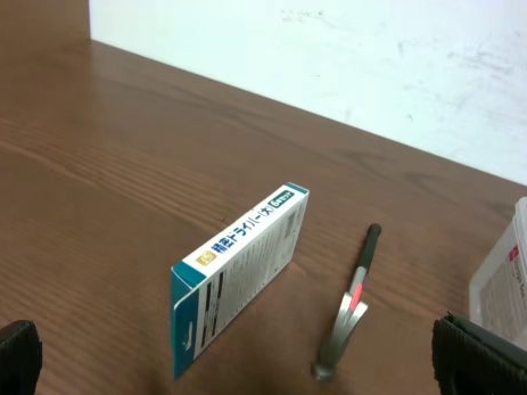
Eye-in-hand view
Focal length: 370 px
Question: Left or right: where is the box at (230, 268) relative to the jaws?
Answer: left

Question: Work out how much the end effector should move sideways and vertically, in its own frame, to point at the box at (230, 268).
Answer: 0.4in to the left and 2.5in down

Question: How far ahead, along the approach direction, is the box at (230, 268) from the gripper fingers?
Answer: 4.6in

